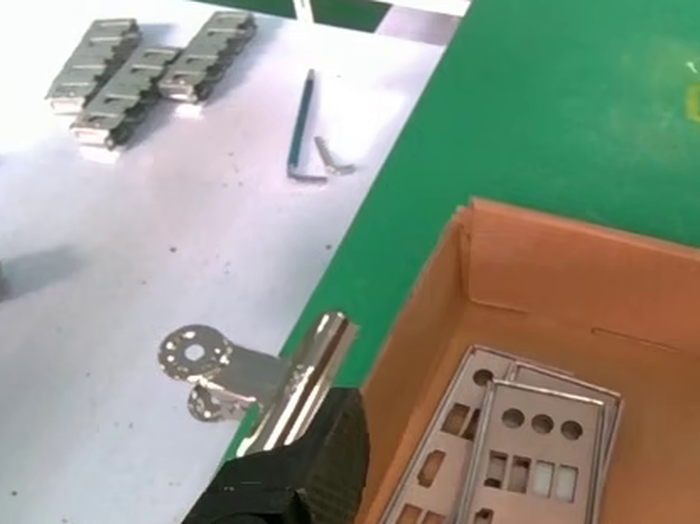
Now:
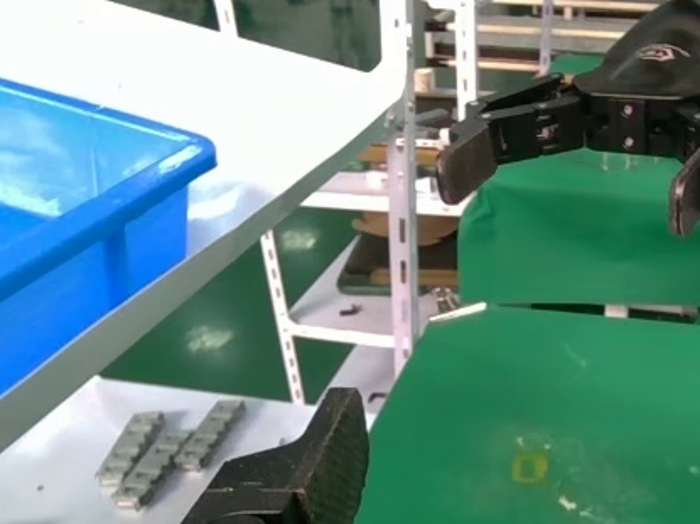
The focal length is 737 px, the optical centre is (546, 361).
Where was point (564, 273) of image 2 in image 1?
out of view
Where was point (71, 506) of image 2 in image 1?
[14, 137]
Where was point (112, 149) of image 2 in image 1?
out of view
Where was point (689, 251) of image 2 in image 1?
out of view
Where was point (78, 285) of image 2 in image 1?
out of view
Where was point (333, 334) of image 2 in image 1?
out of view
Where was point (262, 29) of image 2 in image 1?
out of view
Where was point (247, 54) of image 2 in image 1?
out of view
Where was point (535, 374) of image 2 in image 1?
out of view
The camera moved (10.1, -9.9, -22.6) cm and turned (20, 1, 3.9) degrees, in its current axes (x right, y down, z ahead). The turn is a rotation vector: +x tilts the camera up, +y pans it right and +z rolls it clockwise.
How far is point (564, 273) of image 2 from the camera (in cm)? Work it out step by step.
Same point in image 1: out of view, so can't triangulate
Estimated depth ≈ 141.0 cm
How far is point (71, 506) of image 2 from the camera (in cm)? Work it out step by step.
Same point in image 1: (14, 137)
Lens distortion: too large to triangulate
Estimated depth ≈ 76.7 cm
